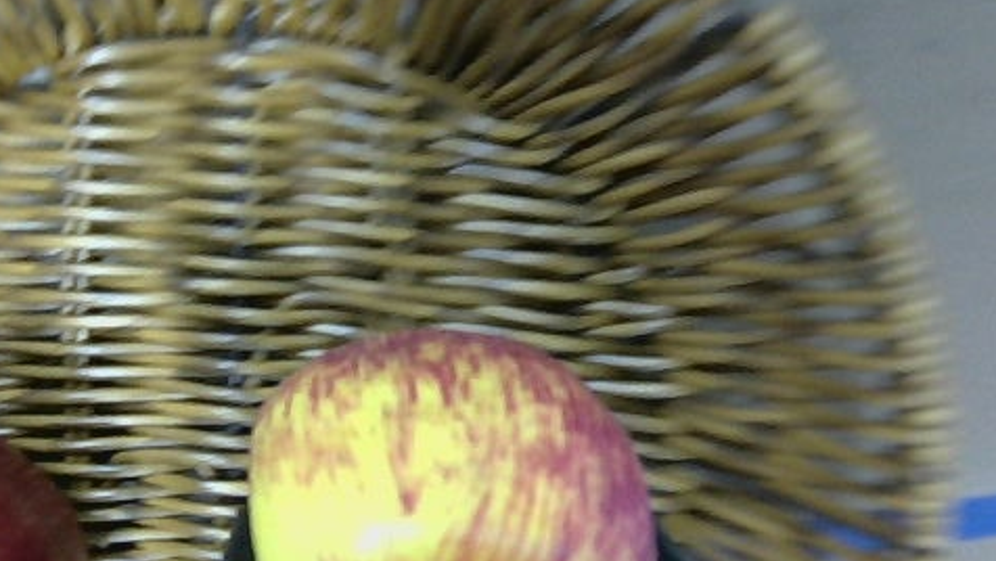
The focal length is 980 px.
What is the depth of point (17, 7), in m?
0.19
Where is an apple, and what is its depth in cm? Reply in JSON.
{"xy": [446, 522], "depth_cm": 11.6}
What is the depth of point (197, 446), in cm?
21.9
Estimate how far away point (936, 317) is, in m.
0.21
